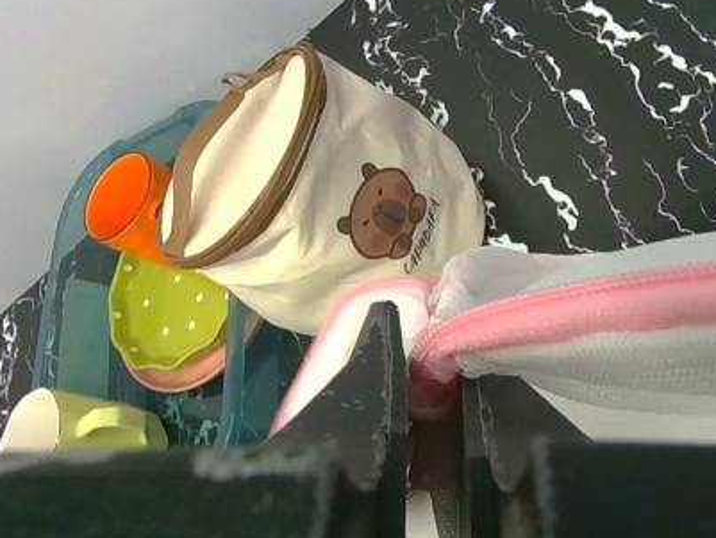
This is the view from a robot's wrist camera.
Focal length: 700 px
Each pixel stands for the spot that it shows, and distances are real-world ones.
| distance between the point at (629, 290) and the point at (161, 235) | 0.423 metres |
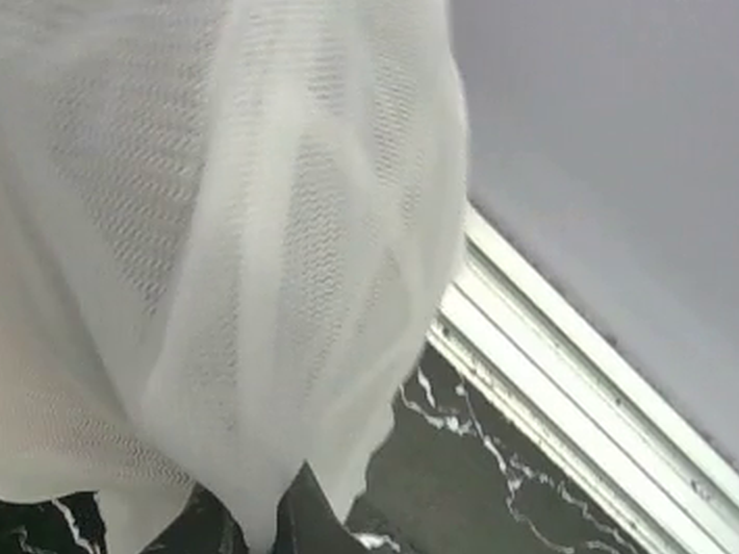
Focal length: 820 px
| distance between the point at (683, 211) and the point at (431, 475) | 0.113 metres |
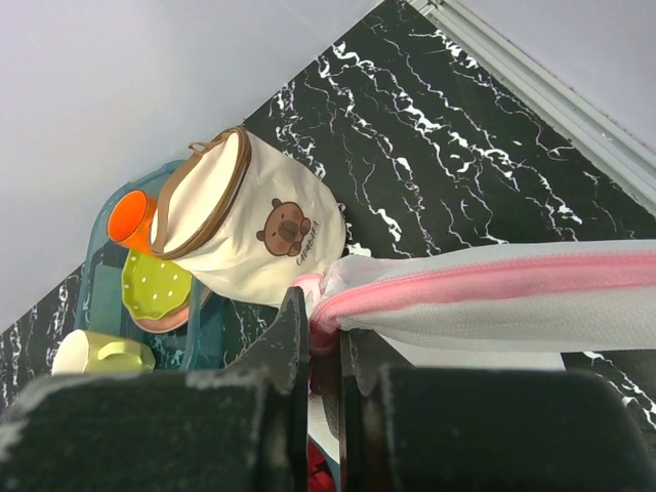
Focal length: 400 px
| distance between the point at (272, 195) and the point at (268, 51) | 0.321 metres |
